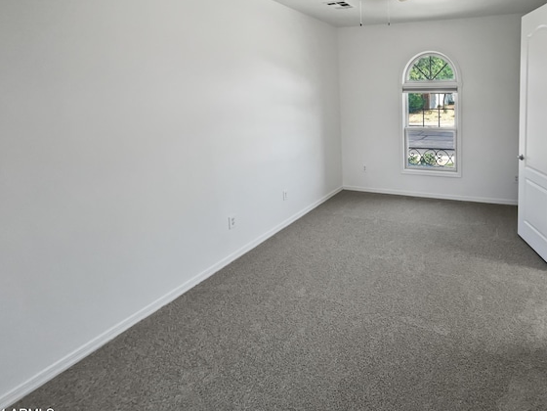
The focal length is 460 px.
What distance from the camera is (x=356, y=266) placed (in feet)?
13.2

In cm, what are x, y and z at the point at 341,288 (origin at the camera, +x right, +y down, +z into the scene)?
(53, 65, 359)

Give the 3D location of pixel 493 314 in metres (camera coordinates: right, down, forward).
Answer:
(1.48, 0.73, 3.06)

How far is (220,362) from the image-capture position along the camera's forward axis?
105 inches

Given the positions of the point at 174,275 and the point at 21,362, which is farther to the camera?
the point at 174,275

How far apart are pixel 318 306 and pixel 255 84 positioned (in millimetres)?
2315

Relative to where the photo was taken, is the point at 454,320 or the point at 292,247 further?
the point at 292,247

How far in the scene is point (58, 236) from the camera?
263 cm

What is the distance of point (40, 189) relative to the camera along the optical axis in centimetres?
251

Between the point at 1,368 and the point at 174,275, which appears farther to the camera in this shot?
the point at 174,275

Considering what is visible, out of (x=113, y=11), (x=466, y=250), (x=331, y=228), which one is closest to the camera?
(x=113, y=11)

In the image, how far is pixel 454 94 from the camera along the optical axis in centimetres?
610

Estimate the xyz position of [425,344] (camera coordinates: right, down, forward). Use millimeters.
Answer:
(911, 834, 2735)

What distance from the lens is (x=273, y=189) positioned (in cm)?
498

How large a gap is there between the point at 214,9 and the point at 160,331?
2.58 metres

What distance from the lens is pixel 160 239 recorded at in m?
3.41

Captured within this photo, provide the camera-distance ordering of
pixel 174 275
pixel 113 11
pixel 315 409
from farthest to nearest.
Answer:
pixel 174 275, pixel 113 11, pixel 315 409

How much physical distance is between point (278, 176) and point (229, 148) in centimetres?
107

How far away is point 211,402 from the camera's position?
7.65 ft

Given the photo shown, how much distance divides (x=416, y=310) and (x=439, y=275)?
0.70 meters

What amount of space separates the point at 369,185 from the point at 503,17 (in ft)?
9.14

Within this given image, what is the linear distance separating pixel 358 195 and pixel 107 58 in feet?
14.8

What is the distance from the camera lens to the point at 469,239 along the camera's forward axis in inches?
181
